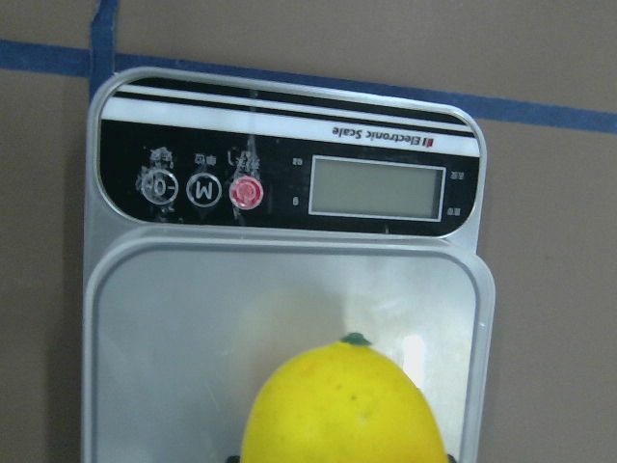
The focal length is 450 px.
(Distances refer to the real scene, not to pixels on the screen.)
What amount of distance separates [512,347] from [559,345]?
0.029 metres

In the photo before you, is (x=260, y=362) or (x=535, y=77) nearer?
(x=260, y=362)

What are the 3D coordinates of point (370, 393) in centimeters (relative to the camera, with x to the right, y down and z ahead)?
(2.0, 5.1, 14.3)

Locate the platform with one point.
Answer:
(184, 327)

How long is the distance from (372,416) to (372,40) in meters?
0.144

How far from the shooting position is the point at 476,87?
0.200 meters

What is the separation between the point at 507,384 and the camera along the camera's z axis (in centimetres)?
22.7

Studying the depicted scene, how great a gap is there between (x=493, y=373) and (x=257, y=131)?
0.165 meters

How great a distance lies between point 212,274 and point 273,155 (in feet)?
0.167

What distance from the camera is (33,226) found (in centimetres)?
16.5

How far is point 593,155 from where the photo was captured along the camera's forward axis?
22.0cm

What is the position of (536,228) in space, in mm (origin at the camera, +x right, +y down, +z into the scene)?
(111, -3, 218)

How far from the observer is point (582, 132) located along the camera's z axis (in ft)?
0.712

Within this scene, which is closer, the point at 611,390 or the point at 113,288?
the point at 113,288

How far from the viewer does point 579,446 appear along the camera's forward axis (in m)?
0.245

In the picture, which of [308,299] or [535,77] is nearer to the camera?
[308,299]

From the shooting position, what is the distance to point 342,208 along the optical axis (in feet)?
0.589

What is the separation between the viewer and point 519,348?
8.87 inches

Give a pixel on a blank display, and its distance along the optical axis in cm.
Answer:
(379, 188), 18.2 cm
